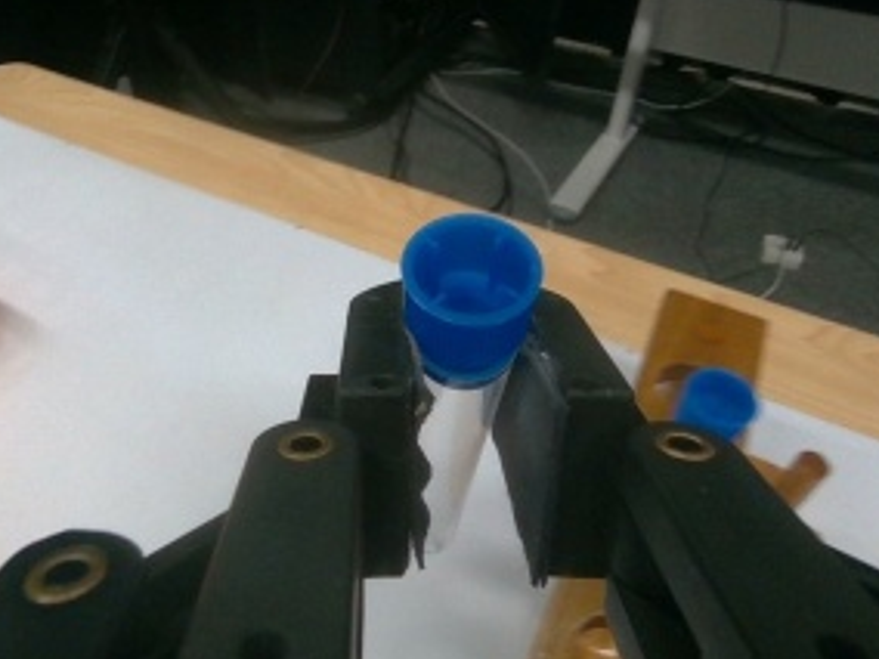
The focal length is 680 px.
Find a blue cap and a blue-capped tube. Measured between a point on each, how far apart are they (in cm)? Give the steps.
Blue cap: pixel (716, 403), depth ≈ 15.6 cm
Blue-capped tube: pixel (468, 264), depth ≈ 7.7 cm
Gap across the image ≈ 7.3 cm
Depth gap = 15.6 − 7.7 = 7.9 cm
Distance = √(gap across the image² + depth gap²) = √(7.3² + 7.9²) = 10.8 cm
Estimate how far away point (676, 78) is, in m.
1.928
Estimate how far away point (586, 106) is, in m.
1.831
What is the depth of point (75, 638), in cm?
4.7
